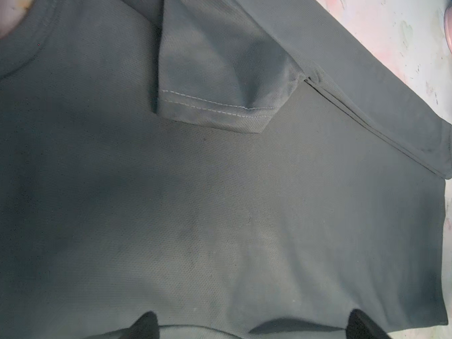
I can touch the grey cloth at (120, 211) with my fingertips by moving 83 millimetres left, 12 millimetres up and 64 millimetres forward.
